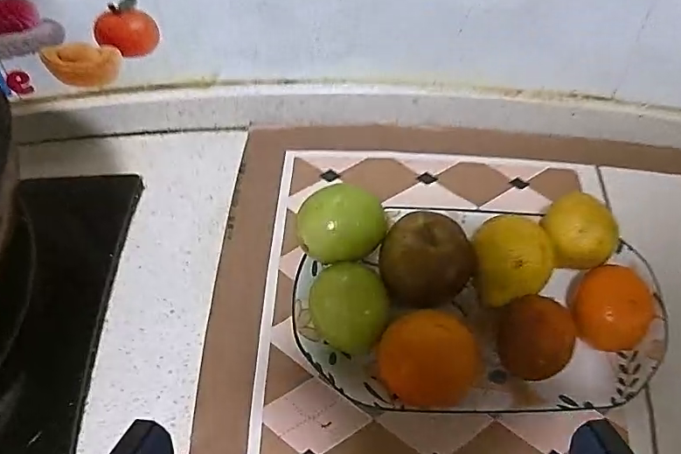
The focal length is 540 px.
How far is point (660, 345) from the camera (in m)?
0.355
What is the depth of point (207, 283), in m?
0.409
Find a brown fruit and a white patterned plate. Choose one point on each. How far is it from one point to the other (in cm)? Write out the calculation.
Brown fruit: pixel (427, 257), depth ≈ 34.7 cm
White patterned plate: pixel (619, 380), depth ≈ 35.3 cm
Offset across the image ≈ 16.7 cm
Depth offset = 35.3 - 34.7 = 0.6 cm
Distance = sqrt(offset across the image^2 + depth offset^2) = sqrt(16.7^2 + 0.6^2) = 16.7 cm
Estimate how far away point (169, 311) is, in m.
0.396
